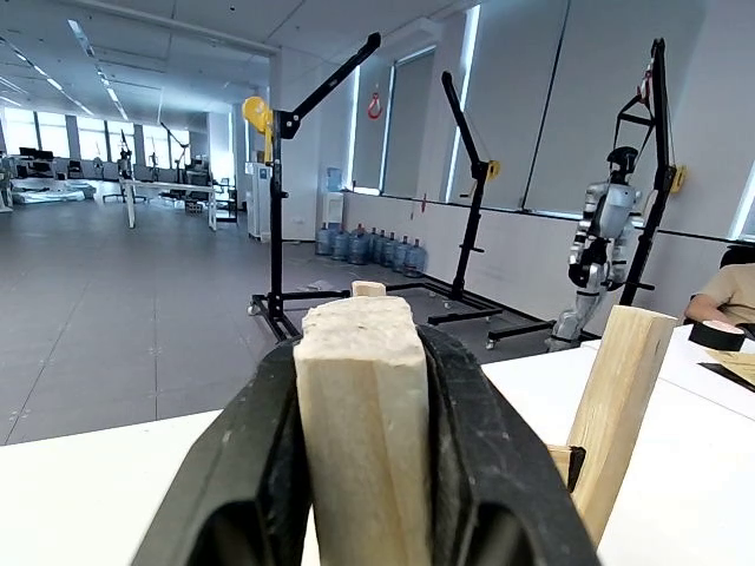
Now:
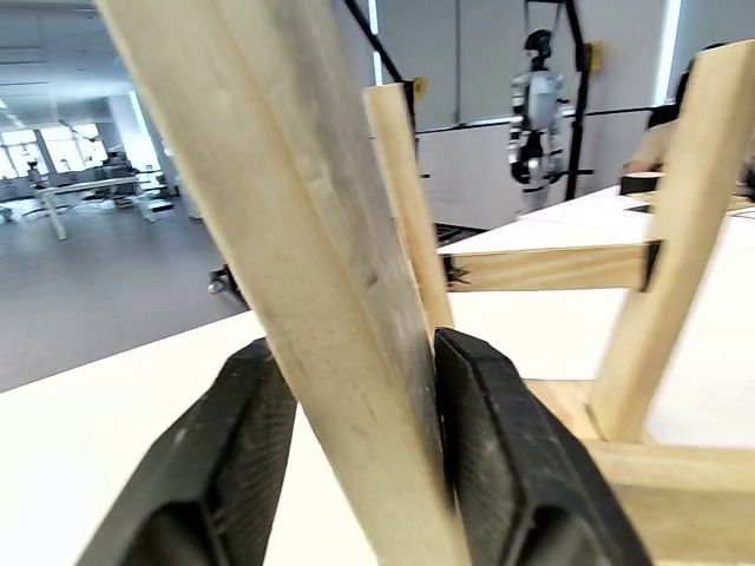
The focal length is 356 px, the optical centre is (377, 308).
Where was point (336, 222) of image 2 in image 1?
moved
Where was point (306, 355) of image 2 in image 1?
moved
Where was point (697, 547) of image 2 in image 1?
out of view
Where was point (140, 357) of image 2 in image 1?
[182, 434]
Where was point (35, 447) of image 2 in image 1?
[61, 533]
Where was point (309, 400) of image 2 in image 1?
moved
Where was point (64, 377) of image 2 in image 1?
[104, 439]
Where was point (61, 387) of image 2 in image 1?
[100, 452]
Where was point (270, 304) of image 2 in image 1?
moved
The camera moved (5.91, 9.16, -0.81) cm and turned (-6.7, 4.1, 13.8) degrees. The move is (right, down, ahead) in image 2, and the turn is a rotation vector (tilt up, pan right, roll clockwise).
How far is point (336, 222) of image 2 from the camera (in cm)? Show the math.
Same point in image 1: it moved, so can't triangulate
Estimated depth: about 5.8 cm
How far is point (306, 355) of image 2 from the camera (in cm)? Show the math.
Same point in image 1: it moved, so can't triangulate
Estimated depth: about 6.4 cm
